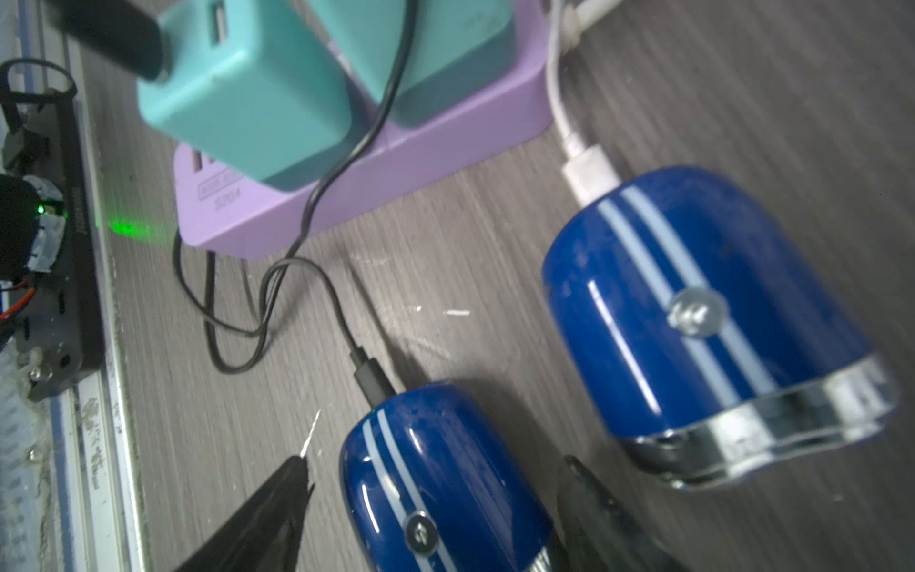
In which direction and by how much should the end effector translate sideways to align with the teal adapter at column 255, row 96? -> Left by 1.8in.
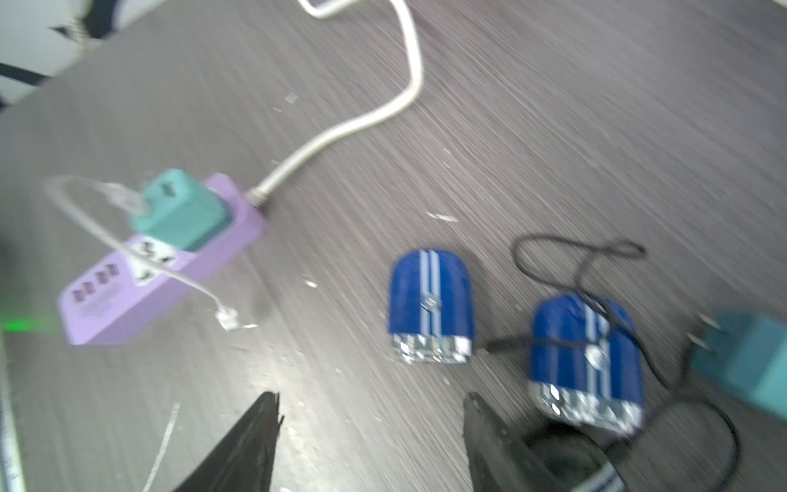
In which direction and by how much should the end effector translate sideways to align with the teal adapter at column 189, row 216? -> Left by 4.9in.
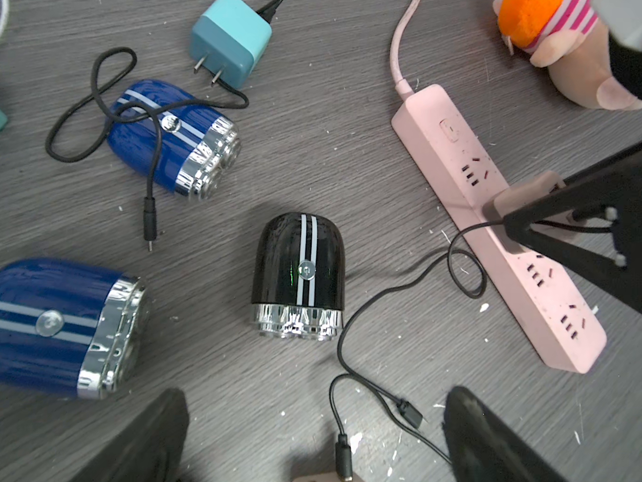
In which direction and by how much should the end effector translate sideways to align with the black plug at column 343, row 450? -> Right by 0.8in.
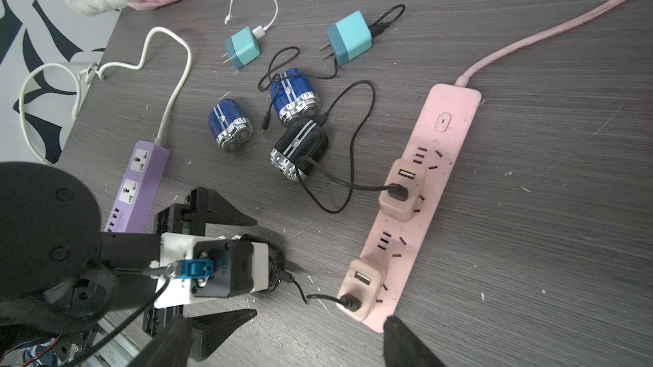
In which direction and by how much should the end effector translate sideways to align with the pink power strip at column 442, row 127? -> Right by 5.5in.
